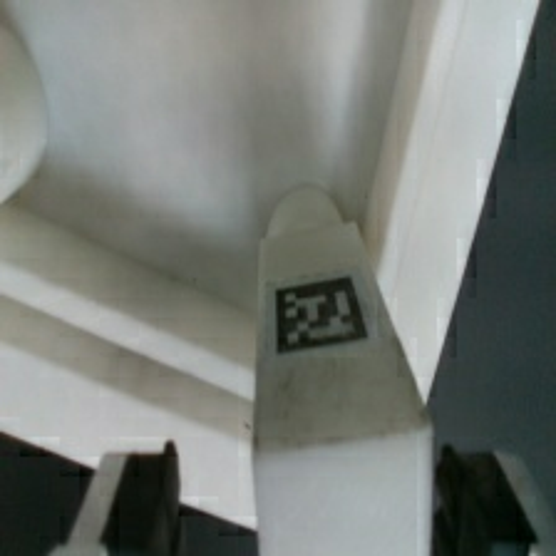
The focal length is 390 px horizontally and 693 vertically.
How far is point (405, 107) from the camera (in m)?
0.122
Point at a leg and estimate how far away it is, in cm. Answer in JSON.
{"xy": [331, 373], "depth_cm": 7.4}
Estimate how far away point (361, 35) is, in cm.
13.6
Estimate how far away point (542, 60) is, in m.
0.143
